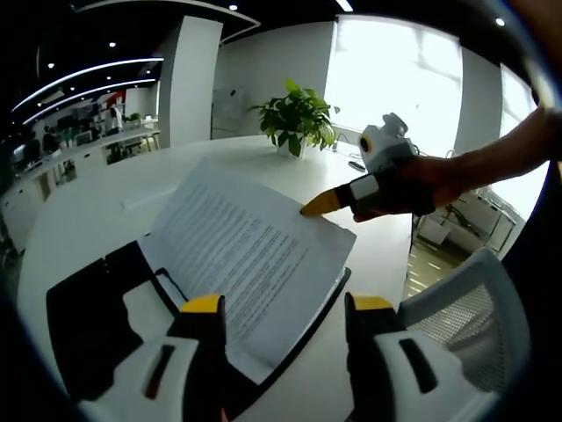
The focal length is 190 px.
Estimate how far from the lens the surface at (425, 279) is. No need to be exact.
about 1.3 m
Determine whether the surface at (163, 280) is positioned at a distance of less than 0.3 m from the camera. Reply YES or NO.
YES
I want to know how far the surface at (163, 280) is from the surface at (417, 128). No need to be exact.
about 2.5 m
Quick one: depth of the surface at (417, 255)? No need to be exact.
about 1.6 m
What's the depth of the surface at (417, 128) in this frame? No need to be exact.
about 1.6 m
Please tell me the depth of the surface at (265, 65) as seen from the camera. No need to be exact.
about 2.4 m
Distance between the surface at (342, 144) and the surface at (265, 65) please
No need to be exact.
about 2.1 m
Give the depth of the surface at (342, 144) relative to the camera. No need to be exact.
about 1.6 m
